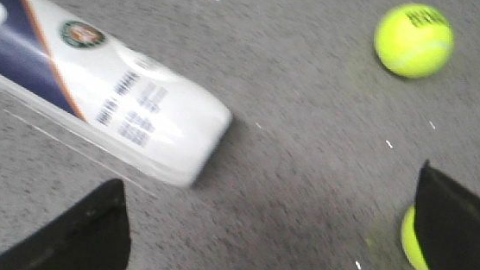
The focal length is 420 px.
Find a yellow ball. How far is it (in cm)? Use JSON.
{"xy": [413, 38], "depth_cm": 37.5}
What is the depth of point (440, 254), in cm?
10.1
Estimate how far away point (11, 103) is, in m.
0.33
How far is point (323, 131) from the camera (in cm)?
38.4
